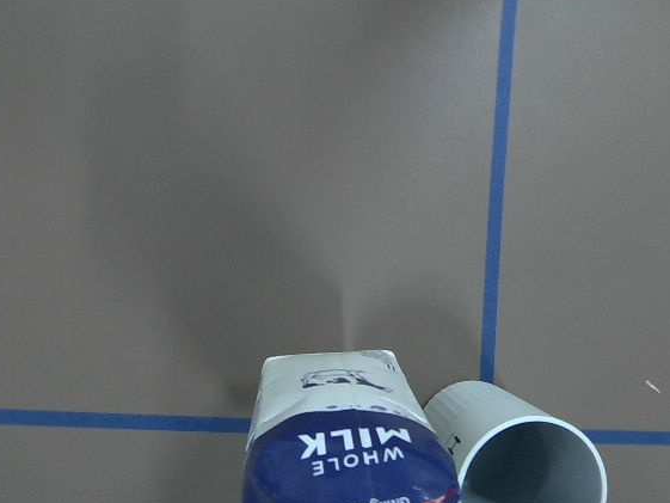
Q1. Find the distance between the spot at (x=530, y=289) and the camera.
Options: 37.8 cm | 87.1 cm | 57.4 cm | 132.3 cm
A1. 37.8 cm

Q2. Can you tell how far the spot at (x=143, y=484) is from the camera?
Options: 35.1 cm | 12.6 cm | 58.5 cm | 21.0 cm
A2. 35.1 cm

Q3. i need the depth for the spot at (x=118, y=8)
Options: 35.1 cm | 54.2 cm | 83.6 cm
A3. 35.1 cm

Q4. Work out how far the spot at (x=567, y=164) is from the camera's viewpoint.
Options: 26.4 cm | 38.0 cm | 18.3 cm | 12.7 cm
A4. 38.0 cm

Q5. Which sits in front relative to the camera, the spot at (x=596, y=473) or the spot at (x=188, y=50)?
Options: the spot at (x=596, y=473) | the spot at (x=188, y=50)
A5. the spot at (x=596, y=473)

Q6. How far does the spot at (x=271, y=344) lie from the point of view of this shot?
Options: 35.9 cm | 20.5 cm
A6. 35.9 cm

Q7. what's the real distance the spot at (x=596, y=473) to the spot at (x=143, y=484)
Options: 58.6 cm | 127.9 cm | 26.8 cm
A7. 26.8 cm

